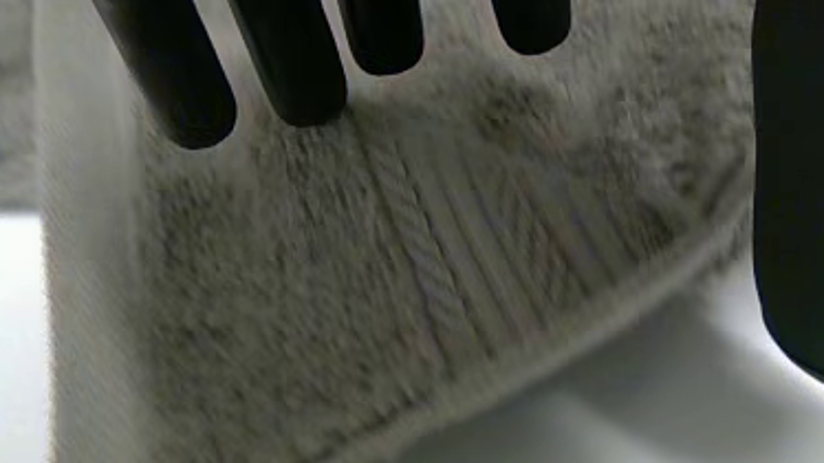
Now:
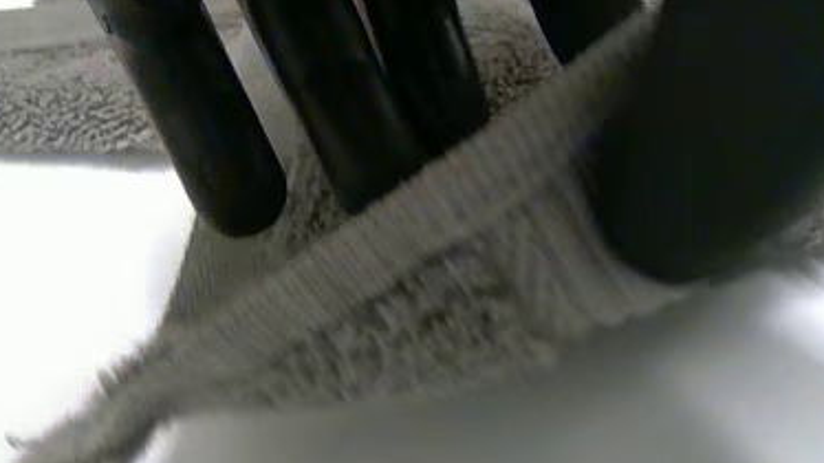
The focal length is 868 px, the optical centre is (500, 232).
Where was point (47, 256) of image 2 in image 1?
out of view
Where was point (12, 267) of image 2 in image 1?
out of view
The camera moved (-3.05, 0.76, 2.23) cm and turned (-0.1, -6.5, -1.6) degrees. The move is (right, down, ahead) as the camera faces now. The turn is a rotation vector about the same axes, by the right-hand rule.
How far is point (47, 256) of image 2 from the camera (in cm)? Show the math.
Same point in image 1: out of view, so can't triangulate
Depth by eye ≈ 22.2 cm
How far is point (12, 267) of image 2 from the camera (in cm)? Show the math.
Same point in image 1: out of view, so can't triangulate
Depth by eye ≈ 22.2 cm
